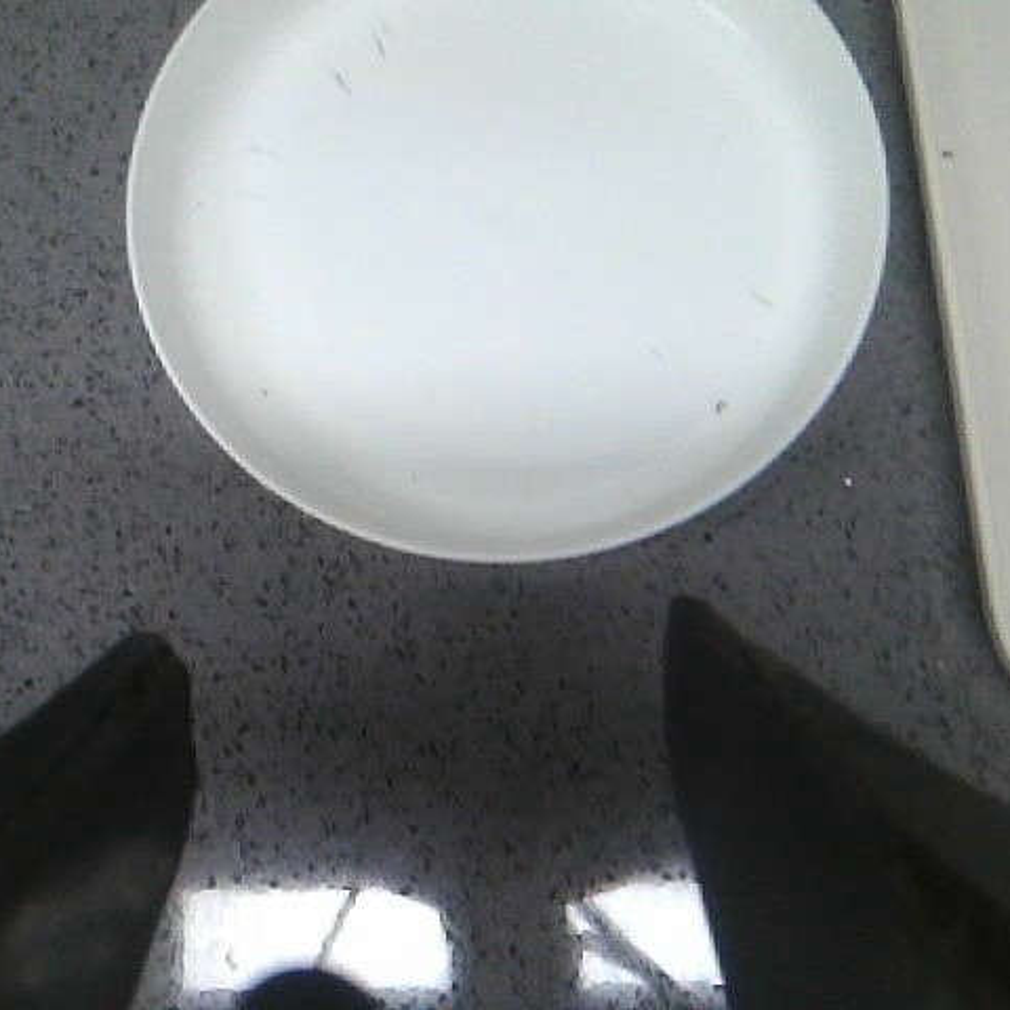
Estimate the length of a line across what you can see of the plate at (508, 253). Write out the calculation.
Real span ~ 17.3 cm
Edges: (133, 281), (878, 281)
Span in pixels = 878 - 133 = 745 px
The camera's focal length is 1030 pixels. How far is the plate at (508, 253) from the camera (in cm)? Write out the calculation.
Distance from the camera = focal length * real span / span in pixels = 1030 * 17.3 / 745 = 23.9 cm
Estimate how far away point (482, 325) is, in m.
0.26
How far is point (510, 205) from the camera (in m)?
0.27
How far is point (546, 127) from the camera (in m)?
0.27
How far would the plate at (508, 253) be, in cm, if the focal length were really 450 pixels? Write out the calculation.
Distance from the camera = focal length * real span / span in pixels = 450 * 17.3 / 745 = 10.4 cm
